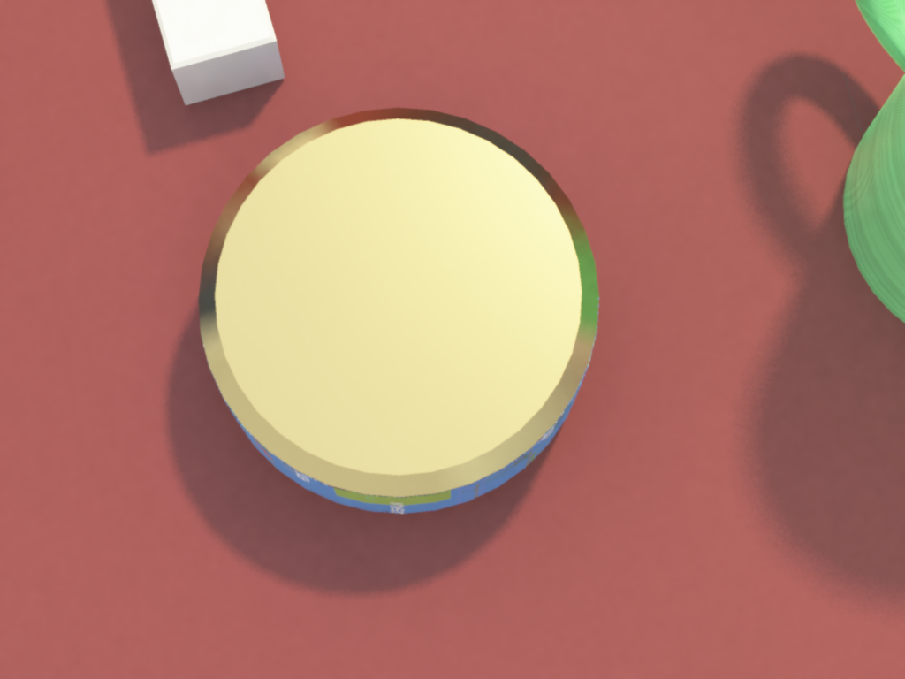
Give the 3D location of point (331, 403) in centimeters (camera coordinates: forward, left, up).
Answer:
(39.4, 2.5, -1.3)

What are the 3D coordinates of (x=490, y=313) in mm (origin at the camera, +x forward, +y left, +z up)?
(398, -8, 5)

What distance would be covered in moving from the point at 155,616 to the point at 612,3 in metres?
0.177

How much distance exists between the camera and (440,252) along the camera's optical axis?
40.1 centimetres

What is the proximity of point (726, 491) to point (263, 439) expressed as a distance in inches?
4.17

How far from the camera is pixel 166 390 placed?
43.0cm

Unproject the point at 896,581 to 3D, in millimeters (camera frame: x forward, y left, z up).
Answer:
(422, -99, -54)

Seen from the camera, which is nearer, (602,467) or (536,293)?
(536,293)

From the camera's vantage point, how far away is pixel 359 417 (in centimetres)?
39.3

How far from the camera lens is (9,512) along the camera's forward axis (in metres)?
0.424

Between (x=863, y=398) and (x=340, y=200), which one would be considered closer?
(x=340, y=200)

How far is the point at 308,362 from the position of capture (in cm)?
39.6

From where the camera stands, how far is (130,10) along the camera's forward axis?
1.475ft

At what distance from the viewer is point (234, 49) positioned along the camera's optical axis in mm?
421

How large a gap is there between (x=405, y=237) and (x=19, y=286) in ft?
0.313

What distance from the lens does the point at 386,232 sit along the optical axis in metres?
0.402

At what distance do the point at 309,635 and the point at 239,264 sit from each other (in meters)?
0.084

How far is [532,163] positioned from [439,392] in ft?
0.179

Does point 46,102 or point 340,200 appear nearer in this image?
point 340,200

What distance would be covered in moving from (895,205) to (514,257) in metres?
0.080

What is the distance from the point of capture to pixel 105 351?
432 millimetres
